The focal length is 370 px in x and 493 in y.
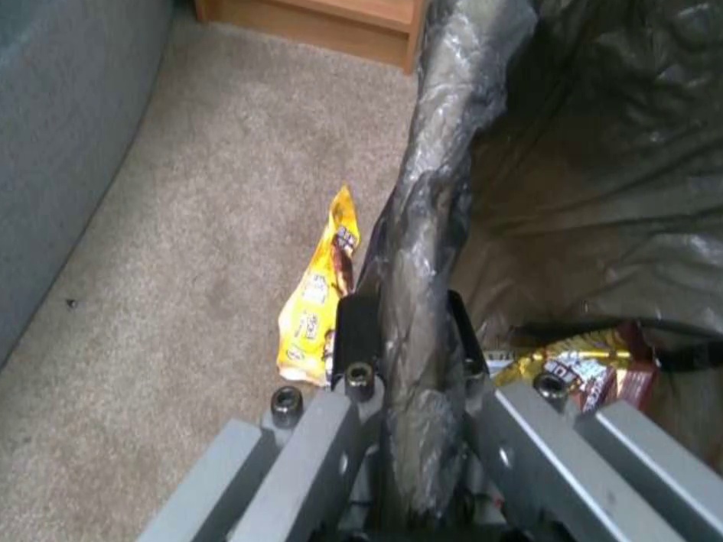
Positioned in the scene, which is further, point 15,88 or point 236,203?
point 236,203

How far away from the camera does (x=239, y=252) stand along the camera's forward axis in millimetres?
505

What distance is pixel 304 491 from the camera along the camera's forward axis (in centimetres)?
7.2

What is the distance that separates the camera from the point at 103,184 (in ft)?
1.640

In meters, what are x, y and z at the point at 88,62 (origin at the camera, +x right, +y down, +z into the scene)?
(-0.326, -0.187, 0.442)

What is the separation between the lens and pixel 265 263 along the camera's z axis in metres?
0.501

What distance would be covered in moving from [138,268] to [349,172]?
305mm

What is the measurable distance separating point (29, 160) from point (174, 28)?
381 mm

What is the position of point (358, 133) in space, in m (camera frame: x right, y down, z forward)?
(-0.005, -0.168, 0.612)

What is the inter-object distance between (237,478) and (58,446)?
0.435 metres

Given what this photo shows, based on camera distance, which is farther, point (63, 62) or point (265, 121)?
point (265, 121)

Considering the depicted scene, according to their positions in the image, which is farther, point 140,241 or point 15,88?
point 140,241

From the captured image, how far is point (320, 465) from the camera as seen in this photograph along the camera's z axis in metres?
0.078

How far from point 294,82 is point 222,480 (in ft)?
2.099

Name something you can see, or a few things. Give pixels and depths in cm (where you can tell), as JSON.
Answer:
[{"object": "gold wrapper", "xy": [583, 365]}, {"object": "dark brown bag liner", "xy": [421, 247]}, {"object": "yellow snack wrapper", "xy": [319, 293], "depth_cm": 46.8}]

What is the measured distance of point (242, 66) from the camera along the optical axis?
2.147ft

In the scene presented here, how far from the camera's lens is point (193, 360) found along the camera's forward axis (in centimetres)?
43.9

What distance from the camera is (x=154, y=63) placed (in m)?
0.583
